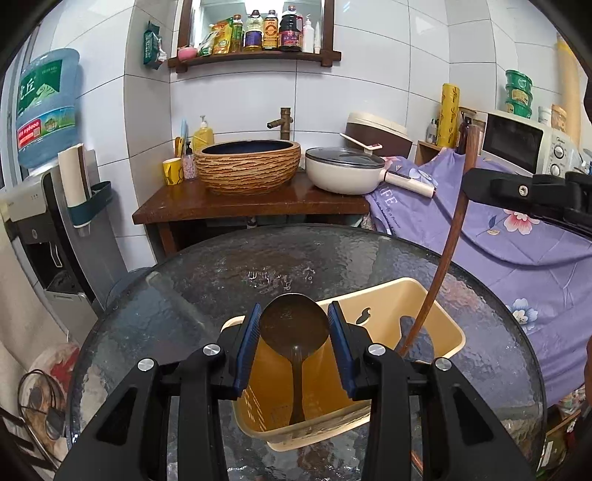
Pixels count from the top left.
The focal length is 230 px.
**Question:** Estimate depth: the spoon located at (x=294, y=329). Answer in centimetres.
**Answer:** 12.5 cm.

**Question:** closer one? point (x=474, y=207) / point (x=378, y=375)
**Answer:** Point (x=378, y=375).

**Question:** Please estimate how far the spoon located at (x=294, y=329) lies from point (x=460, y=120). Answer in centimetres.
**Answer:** 123.7 cm.

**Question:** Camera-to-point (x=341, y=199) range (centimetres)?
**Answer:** 71.5 cm.

